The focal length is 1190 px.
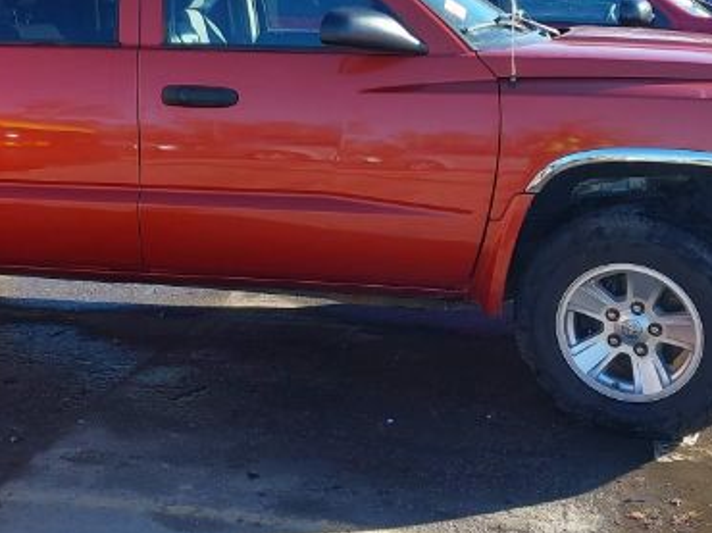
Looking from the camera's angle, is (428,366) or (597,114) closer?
(597,114)

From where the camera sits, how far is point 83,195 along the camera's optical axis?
463 centimetres

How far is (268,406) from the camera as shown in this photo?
4808 millimetres

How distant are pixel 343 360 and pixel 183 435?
3.59 ft

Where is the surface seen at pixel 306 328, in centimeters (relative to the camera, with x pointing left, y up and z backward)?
(24, -30, -587)

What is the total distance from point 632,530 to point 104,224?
86.7 inches

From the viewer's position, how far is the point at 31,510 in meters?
3.84

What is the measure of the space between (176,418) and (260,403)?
369mm

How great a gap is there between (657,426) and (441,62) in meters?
1.52

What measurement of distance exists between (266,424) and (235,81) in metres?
1.32

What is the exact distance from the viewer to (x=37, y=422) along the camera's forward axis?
4570 mm

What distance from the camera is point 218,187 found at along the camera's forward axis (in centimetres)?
455

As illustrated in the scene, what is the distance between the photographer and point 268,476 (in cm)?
417

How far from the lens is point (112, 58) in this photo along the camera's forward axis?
4.55 metres

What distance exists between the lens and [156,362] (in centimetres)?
532

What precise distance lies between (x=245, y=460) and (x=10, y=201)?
1.42 m

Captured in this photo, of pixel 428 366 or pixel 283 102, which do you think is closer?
pixel 283 102

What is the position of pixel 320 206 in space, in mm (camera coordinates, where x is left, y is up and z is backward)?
(136, 225, -4505)

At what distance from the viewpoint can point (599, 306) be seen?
4.54 meters

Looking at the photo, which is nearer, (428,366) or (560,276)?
(560,276)

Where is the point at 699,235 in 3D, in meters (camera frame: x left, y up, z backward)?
(-1.24, 0.12, -4.54)
